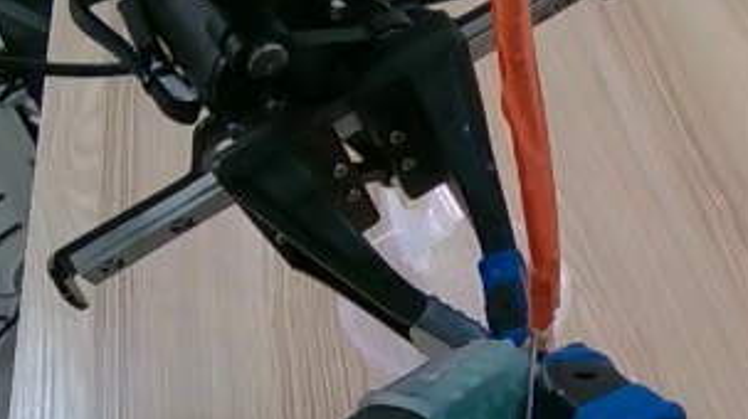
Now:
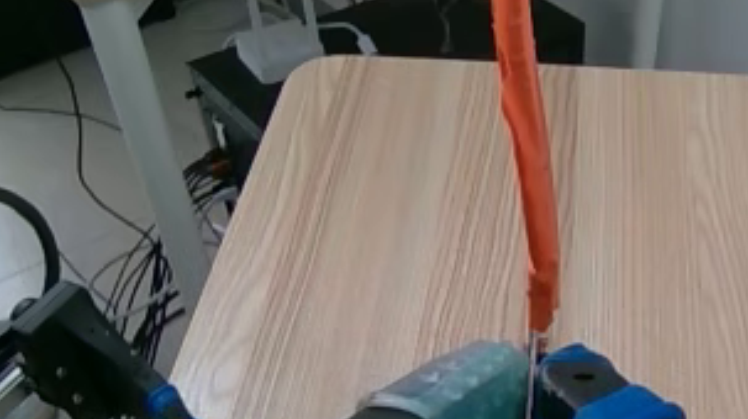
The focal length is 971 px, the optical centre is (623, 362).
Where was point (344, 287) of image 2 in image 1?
hidden
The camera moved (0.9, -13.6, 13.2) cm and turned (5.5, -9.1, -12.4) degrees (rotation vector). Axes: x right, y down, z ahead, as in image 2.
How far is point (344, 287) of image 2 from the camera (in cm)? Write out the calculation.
In image 1: hidden, so can't triangulate
Depth by eye ~ 54.9 cm
